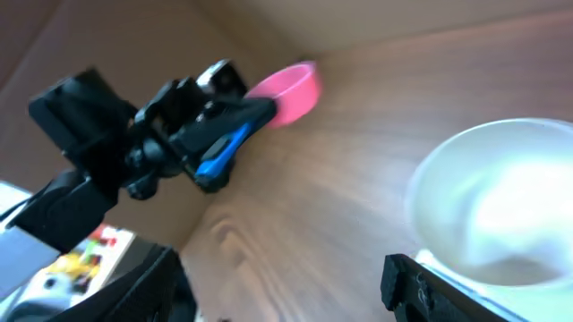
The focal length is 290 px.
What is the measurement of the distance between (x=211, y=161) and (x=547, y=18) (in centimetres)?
52.9

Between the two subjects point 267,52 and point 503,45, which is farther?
point 267,52

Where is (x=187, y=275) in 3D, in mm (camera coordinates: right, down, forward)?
(-287, 344, 863)

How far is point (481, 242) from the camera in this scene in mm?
315

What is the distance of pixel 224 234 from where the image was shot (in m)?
0.818

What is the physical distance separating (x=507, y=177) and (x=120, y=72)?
886 mm

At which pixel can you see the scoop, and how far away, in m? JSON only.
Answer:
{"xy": [291, 92], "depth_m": 0.227}

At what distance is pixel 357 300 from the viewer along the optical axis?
0.431 meters

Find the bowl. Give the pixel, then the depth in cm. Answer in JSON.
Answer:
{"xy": [501, 197], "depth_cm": 32.0}

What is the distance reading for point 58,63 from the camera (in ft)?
2.421

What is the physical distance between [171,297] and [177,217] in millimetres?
919

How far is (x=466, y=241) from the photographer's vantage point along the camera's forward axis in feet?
1.059

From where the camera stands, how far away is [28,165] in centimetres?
74.7

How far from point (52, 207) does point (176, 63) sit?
68.1 centimetres

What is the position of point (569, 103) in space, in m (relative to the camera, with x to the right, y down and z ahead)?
(0.350, -0.069, 0.352)

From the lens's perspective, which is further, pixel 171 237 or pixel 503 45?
pixel 171 237

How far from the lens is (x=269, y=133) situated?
91.5 centimetres

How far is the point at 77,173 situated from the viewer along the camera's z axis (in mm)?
293

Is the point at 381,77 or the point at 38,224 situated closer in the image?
the point at 38,224
